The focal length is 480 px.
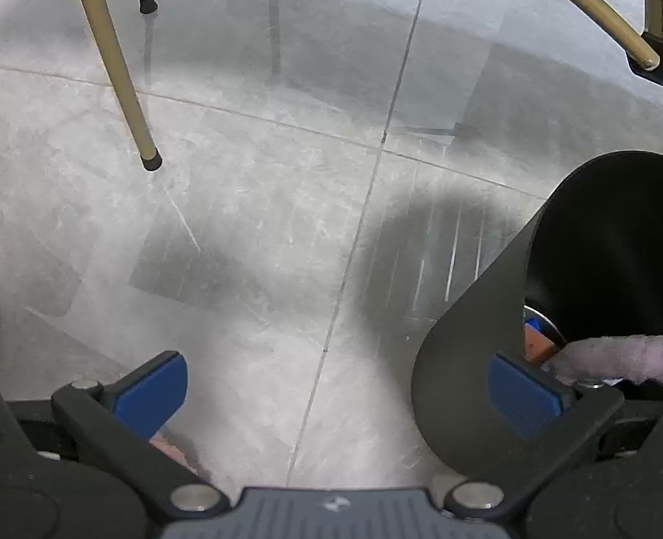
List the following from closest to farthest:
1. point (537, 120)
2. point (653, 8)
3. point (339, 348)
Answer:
point (653, 8), point (339, 348), point (537, 120)

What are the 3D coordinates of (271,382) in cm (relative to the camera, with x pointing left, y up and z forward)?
(5.7, -10.9, 45.6)

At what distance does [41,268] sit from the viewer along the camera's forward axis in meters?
0.47

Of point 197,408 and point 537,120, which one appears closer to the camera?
point 197,408

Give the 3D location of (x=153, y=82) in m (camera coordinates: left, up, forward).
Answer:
(0.234, 0.240, 0.567)

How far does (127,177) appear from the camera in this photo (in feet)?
1.70

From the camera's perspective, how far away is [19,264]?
0.47 metres

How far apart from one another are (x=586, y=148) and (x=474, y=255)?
9.83 inches

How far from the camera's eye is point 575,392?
9.7 centimetres

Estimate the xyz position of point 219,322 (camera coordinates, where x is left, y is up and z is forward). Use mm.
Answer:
(112, -53, 472)

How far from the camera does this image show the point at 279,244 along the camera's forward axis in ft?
1.65

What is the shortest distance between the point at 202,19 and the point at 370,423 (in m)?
0.57

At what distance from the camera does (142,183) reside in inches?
20.36

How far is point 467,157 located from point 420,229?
11.7 cm

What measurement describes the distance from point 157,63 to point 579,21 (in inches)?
26.98

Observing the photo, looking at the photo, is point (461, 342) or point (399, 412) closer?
point (461, 342)

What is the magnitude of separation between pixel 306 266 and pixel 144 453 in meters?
0.43

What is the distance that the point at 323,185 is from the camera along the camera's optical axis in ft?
1.74

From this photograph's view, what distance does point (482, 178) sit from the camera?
1.796 feet

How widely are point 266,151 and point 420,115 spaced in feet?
0.65

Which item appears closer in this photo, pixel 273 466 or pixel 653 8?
pixel 653 8

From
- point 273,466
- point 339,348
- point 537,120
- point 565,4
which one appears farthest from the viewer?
point 565,4

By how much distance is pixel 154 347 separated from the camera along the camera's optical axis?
0.46 metres
